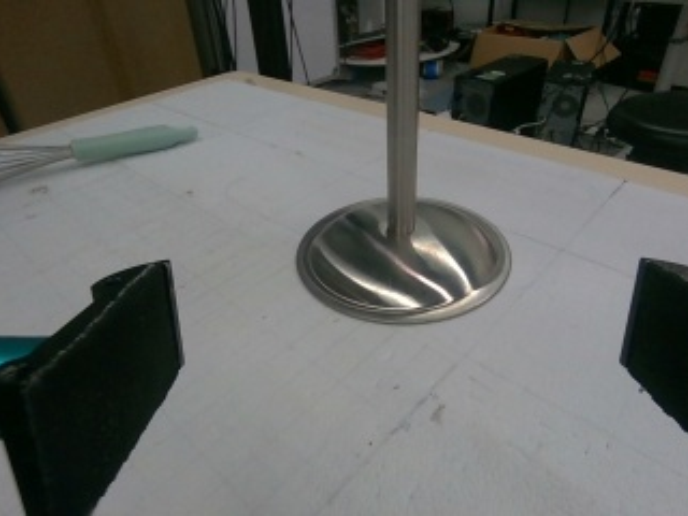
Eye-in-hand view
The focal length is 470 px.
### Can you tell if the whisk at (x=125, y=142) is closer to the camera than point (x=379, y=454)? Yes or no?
no

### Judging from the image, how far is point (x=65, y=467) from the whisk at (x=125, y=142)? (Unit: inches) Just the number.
19.8

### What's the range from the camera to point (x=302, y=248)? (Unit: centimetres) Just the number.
33.6

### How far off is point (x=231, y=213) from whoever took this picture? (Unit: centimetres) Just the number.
38.9

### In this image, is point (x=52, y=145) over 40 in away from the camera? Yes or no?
no

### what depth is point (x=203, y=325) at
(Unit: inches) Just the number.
11.1

